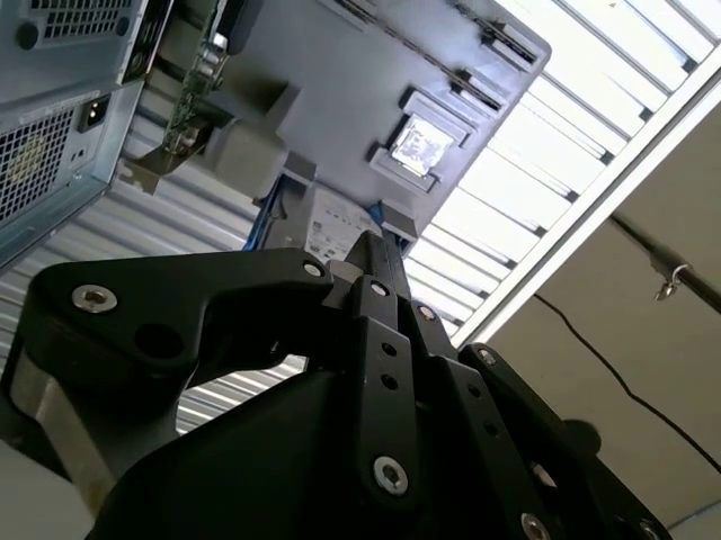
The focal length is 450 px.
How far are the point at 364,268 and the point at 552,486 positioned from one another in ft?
0.256

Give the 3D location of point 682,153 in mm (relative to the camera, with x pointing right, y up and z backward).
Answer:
(758, 273, -1036)

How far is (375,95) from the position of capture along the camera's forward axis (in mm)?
323

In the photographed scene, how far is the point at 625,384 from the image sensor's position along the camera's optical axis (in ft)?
5.296

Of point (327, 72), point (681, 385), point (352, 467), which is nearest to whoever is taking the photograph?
point (352, 467)

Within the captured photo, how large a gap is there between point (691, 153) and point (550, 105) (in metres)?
0.954

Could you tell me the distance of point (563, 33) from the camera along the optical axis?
0.310 metres

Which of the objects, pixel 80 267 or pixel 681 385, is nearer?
pixel 80 267

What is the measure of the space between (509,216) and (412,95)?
142 millimetres

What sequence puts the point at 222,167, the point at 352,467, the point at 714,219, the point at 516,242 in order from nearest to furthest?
the point at 352,467 < the point at 222,167 < the point at 516,242 < the point at 714,219

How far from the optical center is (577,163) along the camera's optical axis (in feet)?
1.186

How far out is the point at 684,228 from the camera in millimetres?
1155

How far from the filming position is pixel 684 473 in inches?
75.78

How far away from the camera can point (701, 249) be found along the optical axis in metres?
1.204

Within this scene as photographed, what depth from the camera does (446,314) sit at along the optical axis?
44.3cm

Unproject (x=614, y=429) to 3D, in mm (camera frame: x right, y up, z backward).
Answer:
(1022, -642, -1769)

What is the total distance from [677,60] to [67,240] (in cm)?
51.2

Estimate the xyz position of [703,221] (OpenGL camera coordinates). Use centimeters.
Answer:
(88.7, 12.5, -113.7)

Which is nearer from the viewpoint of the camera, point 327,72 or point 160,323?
point 160,323

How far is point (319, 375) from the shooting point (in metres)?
0.087

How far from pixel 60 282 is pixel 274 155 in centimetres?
15.1

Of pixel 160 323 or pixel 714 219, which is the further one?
pixel 714 219

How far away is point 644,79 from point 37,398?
0.402 metres
